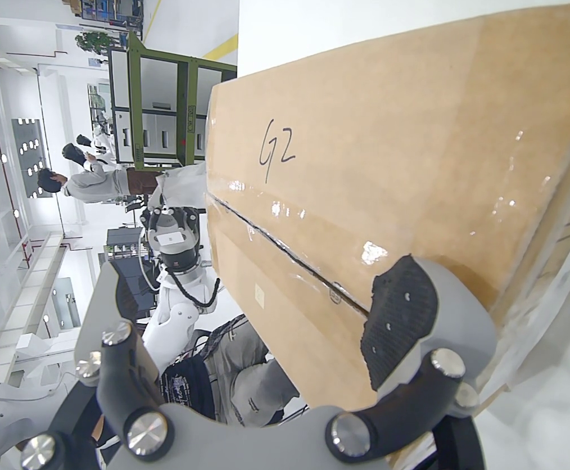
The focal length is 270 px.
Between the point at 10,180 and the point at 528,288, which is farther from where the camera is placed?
the point at 10,180

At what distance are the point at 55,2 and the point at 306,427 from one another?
275.60 inches

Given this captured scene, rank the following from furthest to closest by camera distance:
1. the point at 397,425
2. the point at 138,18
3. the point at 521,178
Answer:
the point at 138,18 > the point at 521,178 > the point at 397,425

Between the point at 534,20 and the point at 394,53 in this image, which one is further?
the point at 394,53

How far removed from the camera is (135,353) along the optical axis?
0.07m

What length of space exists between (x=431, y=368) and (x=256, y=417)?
0.99m

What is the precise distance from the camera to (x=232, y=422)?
2.958 ft

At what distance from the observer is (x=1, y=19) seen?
383.6 cm

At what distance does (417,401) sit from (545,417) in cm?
25.5

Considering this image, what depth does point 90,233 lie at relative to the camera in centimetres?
533.5

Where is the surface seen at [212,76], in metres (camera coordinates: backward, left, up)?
(-1.615, 0.440, 0.967)

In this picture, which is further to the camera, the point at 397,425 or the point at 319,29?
the point at 319,29

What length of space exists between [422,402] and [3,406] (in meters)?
0.64

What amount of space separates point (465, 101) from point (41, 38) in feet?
25.29

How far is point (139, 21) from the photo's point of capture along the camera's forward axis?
14.887ft

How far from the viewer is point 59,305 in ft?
17.12

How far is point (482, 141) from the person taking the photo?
0.283 ft

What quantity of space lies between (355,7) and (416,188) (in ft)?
1.16

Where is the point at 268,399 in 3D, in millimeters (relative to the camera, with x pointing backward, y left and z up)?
(-831, 52, -532)

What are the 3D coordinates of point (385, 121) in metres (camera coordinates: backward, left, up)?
(-0.116, -0.042, 0.048)

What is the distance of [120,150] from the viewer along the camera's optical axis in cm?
175.0

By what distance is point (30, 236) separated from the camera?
5.28m

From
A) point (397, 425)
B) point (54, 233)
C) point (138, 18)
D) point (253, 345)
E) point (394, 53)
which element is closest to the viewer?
point (397, 425)
